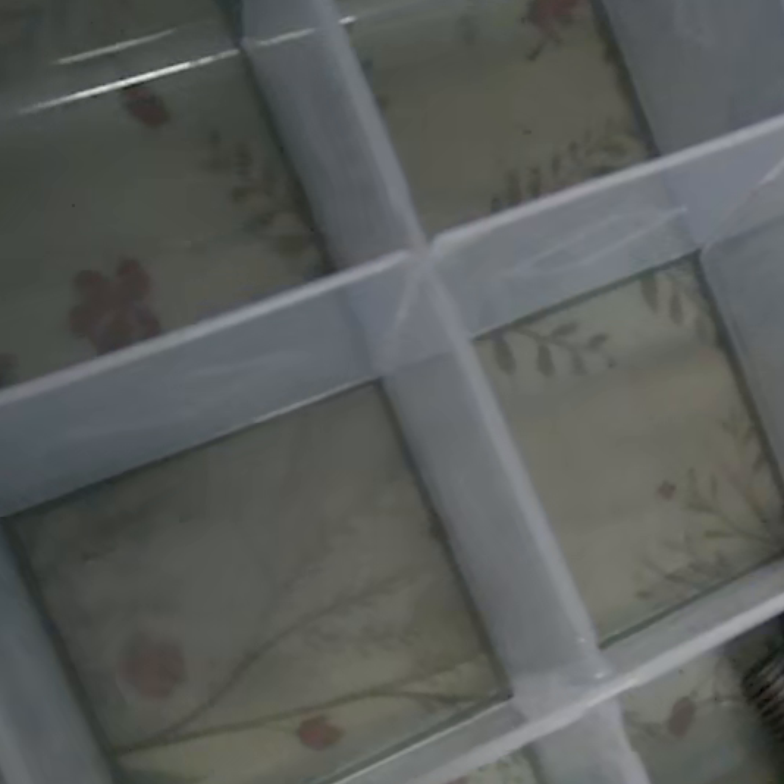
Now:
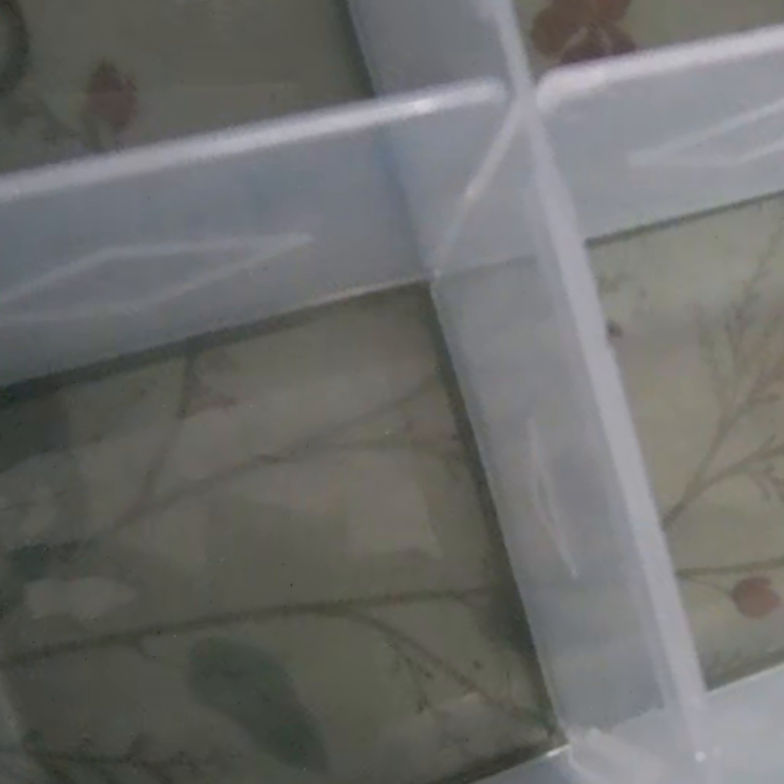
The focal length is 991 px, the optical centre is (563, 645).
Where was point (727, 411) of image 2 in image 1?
[274, 587]
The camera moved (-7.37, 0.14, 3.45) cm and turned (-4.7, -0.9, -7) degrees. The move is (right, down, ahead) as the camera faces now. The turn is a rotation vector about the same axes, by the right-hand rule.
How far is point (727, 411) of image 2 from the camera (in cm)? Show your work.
Match in image 1: (274, 587)
Lens distortion: small, but non-square pixels can throw off triangulation
Depth ≈ 15.0 cm
